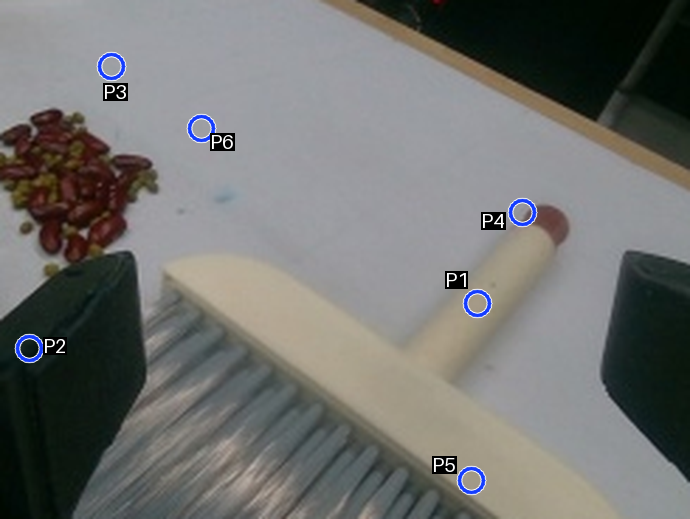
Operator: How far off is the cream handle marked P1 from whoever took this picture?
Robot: Looks like 22.2 cm.
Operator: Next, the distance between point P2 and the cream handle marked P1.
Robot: roughly 17.5 cm
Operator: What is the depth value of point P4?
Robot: That's 32.9 cm.
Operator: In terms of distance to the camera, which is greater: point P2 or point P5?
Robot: I'd go with point P5.
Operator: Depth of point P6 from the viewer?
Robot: Roughly 30.5 cm.
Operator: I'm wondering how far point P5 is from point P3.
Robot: About 28.5 cm, straight-line.
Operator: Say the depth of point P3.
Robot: Estimated at 33.0 cm.
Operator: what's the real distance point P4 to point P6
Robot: roughly 17.3 cm
